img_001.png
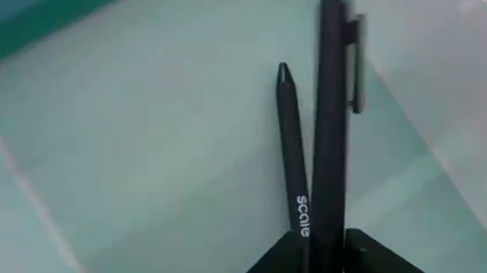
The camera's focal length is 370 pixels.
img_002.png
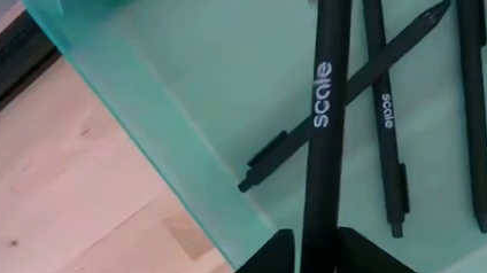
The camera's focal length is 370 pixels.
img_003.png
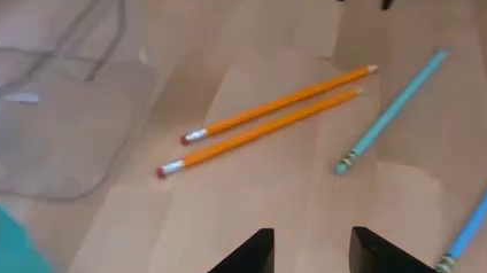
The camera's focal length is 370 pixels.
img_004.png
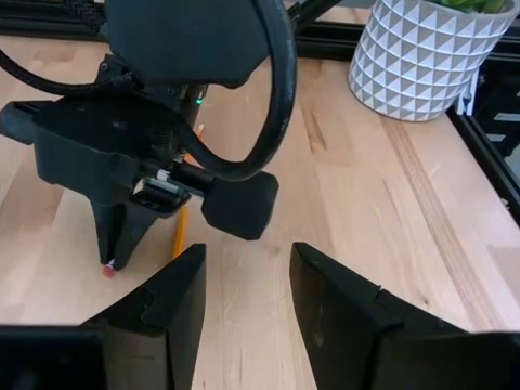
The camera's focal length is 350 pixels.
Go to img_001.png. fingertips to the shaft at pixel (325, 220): 15 millimetres
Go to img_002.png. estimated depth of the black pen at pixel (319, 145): 94 millimetres
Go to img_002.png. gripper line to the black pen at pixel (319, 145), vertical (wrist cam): 32 millimetres up
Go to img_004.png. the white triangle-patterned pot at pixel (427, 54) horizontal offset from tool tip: 196 millimetres right
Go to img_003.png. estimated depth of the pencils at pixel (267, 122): 302 millimetres
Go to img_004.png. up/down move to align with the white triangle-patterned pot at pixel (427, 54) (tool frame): 72 millimetres up
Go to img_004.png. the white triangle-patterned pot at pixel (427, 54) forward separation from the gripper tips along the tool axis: 278 millimetres
